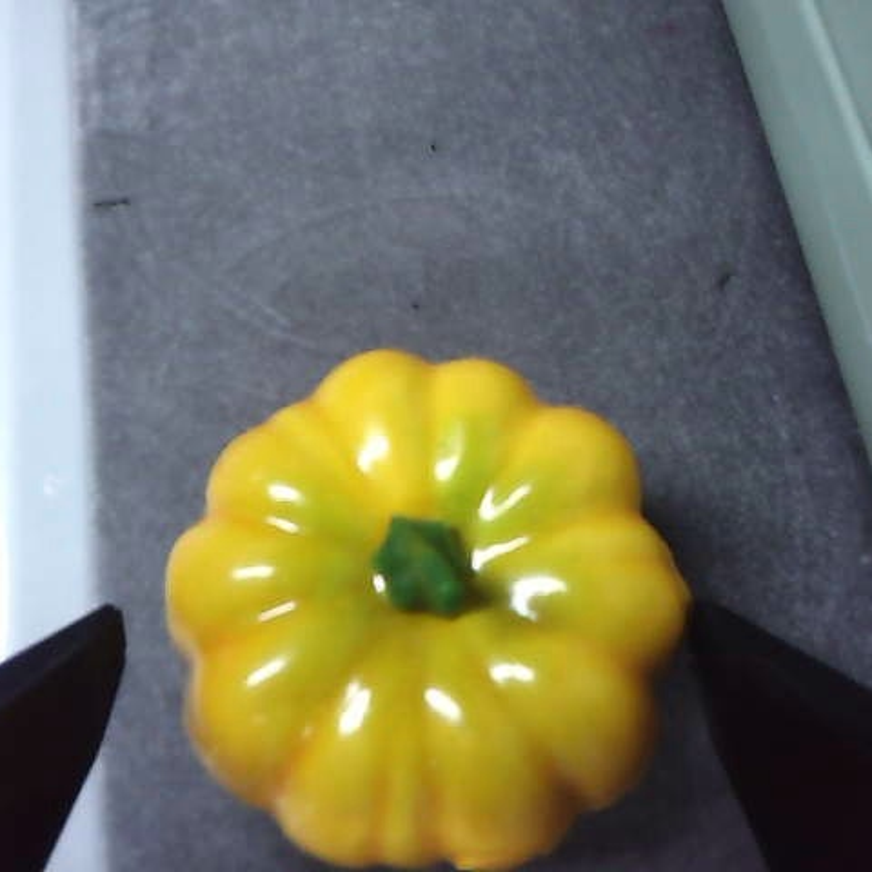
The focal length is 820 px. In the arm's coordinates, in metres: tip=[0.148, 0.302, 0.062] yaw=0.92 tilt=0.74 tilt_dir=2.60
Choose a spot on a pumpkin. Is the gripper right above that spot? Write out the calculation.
Pumpkin: pixel (418, 607)
Going straight down, the gripper lands at: (413, 629)
Error right in the image ≈ 0.002 m
Error up in the image ≈ 0.002 m
Image right, in the arm's axes = (cos(yaw), sin(yaw)) = (cos(0.92), sin(0.92)) = (0.606, 0.796)
Image up, in the arm's axes = (-sin(yaw), cos(yaw)) = (-0.796, 0.606)
Move = error right × image right + error up × image up = 0.002 × (0.606, 0.796) + 0.002 × (-0.796, 0.606) = (0.000, 0.003) m
Goal = tip + move = (0.148, 0.302) + (0.000, 0.003) = (0.148, 0.305) m
Distance to move = √(0.000² + 0.003²) = 0.003 m
Lined up (within 0.02 m)? 0.003 < 0.02, so yes
